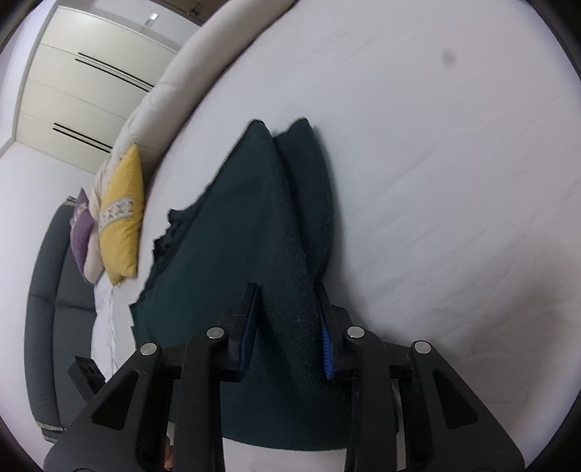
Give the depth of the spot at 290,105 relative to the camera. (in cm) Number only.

19.8

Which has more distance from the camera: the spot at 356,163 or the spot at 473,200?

spot at 356,163

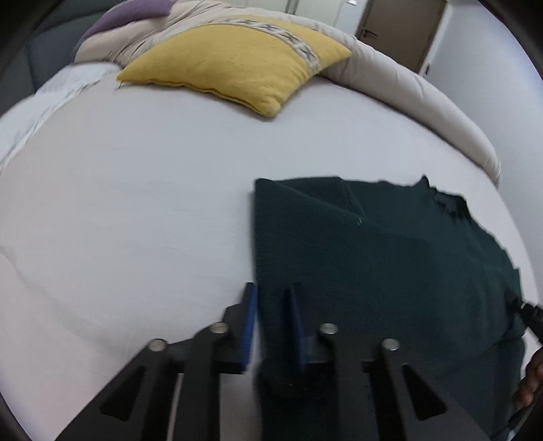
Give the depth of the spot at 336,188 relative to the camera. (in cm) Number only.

17.4

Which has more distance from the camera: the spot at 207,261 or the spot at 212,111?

spot at 212,111

